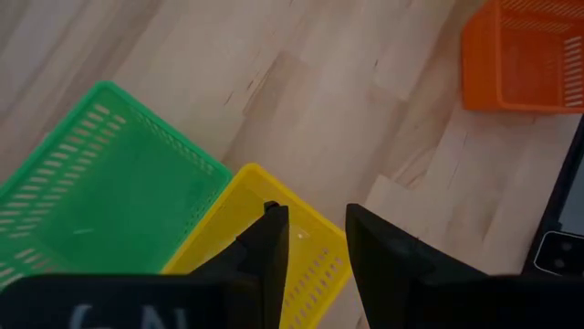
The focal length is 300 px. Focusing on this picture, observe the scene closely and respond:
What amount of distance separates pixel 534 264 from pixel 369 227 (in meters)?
0.337

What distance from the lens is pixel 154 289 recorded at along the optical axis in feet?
0.110

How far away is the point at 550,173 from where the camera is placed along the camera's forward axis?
0.333 m

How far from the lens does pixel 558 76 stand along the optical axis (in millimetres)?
333

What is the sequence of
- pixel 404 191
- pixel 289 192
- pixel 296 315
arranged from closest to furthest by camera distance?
pixel 289 192
pixel 296 315
pixel 404 191

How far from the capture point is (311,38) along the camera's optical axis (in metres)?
0.284

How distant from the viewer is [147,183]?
25.1cm

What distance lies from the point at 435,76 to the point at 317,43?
0.131 m

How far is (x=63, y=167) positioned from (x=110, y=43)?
11.1cm

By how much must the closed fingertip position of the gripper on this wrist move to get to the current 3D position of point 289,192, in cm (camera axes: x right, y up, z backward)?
(-1.3, 0.1, -11.2)

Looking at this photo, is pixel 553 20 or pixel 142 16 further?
pixel 553 20

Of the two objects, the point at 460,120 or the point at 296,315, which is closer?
the point at 296,315

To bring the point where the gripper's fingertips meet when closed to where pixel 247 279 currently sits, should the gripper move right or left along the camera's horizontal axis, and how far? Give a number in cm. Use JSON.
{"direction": "left", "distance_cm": 1.9}

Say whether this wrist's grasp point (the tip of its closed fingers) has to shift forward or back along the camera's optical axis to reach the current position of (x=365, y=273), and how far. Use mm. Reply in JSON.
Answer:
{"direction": "back", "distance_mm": 24}

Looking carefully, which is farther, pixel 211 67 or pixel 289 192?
pixel 211 67

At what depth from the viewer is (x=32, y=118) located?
236mm

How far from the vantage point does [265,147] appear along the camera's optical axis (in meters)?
0.272

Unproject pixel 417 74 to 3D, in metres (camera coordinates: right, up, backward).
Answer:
(0.128, 0.096, -0.305)

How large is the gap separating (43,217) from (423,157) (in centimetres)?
34.5

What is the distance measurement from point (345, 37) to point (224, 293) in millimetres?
299

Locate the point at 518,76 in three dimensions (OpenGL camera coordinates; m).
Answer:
(0.250, 0.102, -0.326)

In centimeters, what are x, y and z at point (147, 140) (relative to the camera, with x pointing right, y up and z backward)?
(-12.5, 2.3, -25.1)

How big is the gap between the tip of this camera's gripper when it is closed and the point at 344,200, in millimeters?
181

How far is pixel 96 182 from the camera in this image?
0.799ft

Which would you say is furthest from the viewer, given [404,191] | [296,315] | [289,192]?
[404,191]

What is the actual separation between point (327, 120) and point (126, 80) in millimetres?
180

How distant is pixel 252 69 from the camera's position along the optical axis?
0.891ft
